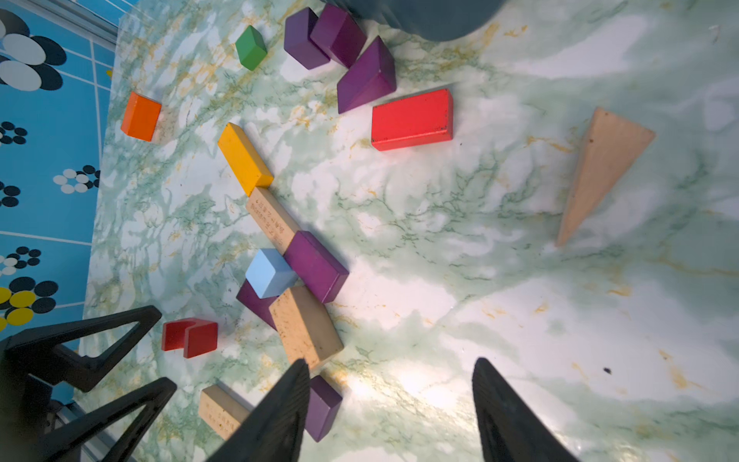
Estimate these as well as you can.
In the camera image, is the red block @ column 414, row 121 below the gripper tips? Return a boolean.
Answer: false
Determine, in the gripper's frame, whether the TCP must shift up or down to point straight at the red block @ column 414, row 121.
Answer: up
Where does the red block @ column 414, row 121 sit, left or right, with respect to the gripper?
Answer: right
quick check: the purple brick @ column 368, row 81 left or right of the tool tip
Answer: left
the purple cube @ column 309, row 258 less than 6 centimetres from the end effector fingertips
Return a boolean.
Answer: false
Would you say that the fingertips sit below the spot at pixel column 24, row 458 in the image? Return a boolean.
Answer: false
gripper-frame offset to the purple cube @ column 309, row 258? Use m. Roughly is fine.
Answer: left by 0.06 metres, down by 0.03 metres and forward by 0.12 metres
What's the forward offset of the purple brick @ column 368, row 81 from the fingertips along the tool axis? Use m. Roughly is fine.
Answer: 0.16 metres
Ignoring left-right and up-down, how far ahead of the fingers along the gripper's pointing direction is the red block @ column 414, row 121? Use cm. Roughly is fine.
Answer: 13 centimetres
